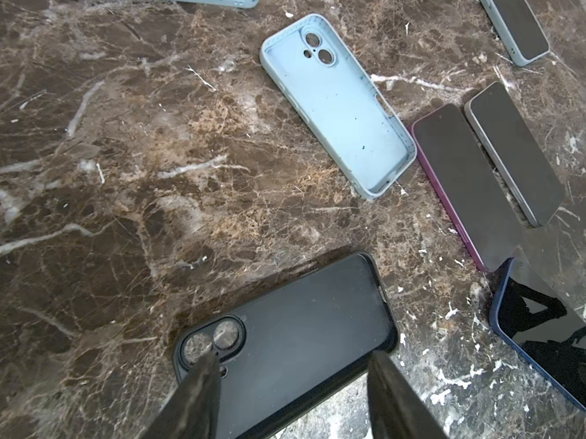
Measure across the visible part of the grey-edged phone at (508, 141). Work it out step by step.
True size ≈ 14.6 cm
Endpoints: (479, 93), (552, 215)
Size in pixels = √((552 − 479)² + (215 − 93)²) = 142 px
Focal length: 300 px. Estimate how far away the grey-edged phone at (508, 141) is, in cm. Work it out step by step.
Depth = focal length × true size / size in pixels = 300 × 14.6 / 142 = 30.8 cm
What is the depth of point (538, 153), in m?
0.328
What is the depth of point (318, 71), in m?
0.255
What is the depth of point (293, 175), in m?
0.228
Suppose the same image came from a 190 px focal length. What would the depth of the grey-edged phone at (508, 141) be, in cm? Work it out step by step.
Depth = focal length × true size / size in pixels = 190 × 14.6 / 142 = 19.5 cm
